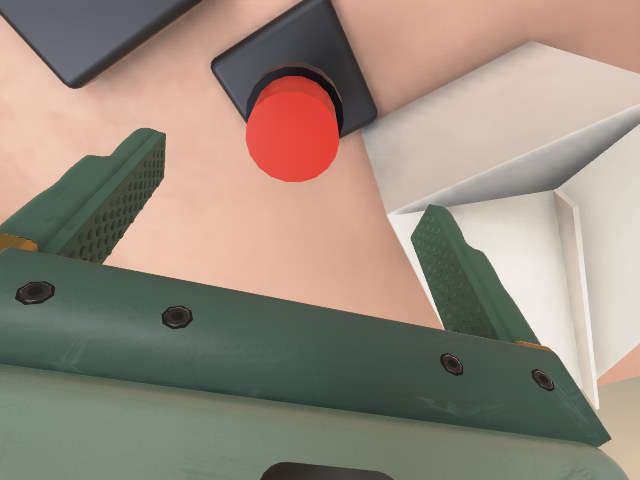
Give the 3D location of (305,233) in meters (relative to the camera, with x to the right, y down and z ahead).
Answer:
(-0.015, -0.007, 0.364)

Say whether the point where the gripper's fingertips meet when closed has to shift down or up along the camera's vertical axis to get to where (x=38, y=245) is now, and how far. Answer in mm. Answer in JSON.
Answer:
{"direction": "down", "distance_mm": 22}

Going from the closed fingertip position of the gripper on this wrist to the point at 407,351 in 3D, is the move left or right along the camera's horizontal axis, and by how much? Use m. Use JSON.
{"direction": "right", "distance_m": 0.024}

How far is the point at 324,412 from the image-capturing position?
0.173 ft

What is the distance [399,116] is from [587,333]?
189mm

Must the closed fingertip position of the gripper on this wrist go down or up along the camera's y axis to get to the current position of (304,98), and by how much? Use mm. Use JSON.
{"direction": "up", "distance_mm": 52}

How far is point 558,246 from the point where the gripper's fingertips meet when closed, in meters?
0.12

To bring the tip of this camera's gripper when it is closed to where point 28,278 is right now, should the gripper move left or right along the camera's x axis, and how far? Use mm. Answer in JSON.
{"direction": "left", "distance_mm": 37}

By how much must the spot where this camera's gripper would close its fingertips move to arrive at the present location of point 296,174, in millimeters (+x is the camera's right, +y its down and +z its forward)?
(-6, -18, 58)

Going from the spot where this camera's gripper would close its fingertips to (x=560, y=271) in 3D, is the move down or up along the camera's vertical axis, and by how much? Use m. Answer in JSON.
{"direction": "down", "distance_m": 0.037}

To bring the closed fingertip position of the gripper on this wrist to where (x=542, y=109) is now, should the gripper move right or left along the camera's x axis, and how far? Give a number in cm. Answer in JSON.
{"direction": "right", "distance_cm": 12.8}

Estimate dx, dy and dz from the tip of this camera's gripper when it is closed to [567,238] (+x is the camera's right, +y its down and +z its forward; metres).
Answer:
(0.117, 0.020, 0.004)

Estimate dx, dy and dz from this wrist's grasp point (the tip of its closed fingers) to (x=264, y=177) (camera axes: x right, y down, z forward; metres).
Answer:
(-0.043, -0.036, 0.174)

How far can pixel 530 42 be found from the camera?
0.26 meters

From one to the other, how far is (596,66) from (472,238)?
0.403 feet

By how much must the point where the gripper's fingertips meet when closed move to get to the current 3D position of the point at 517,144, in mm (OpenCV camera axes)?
(109, -28, 29)

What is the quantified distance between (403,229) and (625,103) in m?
0.12

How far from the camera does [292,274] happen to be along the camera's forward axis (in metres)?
0.40

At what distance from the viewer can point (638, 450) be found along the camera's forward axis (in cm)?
56.6

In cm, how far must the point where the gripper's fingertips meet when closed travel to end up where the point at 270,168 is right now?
6.2
